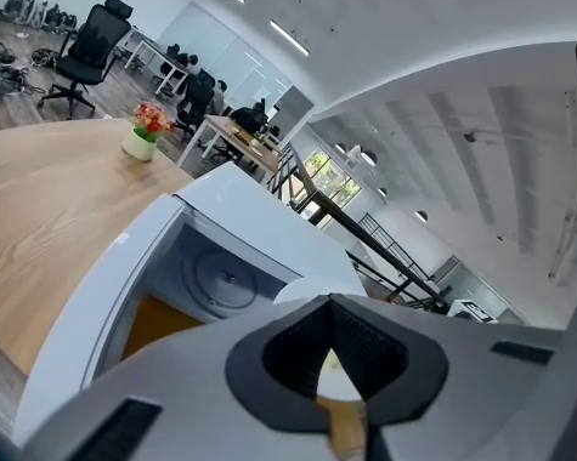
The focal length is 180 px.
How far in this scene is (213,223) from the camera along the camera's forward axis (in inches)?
10.00

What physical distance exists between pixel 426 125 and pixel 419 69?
293.6cm

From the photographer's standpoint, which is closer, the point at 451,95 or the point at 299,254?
the point at 299,254

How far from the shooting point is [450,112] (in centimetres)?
196.5

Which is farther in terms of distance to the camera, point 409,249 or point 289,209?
point 409,249

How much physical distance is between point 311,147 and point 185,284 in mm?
5730

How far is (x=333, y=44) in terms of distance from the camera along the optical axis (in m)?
2.632

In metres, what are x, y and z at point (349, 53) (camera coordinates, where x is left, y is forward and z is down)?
(-1.104, 2.592, -3.635)

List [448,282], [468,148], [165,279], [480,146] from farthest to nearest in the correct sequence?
[448,282], [468,148], [480,146], [165,279]

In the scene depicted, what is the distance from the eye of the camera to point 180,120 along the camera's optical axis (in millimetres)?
2319

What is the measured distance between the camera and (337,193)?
5.584 m

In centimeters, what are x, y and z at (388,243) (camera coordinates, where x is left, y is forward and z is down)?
(-338.2, 573.7, 52.1)

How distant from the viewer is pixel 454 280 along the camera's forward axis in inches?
183.45

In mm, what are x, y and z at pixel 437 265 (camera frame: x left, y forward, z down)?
(-5131, 5165, 1413)

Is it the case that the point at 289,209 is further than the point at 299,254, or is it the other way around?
the point at 289,209

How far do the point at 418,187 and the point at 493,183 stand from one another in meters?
2.879

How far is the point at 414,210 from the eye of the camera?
5.314 metres

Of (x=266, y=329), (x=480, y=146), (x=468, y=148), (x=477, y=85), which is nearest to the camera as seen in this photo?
(x=266, y=329)

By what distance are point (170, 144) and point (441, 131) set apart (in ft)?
15.533

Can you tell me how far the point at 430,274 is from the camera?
524.9 centimetres

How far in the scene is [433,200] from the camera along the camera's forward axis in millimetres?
4813

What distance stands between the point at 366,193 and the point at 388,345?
6.141 metres

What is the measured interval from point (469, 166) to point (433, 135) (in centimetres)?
104.7
